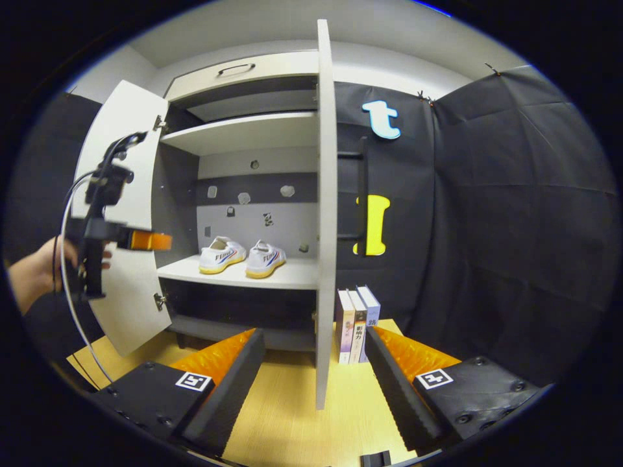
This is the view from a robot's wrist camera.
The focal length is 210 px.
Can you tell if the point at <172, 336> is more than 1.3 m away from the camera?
No.
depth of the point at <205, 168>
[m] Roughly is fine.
Approximately 0.70 m.
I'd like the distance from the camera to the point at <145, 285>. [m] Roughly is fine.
Roughly 0.41 m from the viewpoint.
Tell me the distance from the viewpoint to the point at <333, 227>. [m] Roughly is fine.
It's about 0.18 m away.
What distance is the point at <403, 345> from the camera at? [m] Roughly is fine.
It's about 0.10 m away.
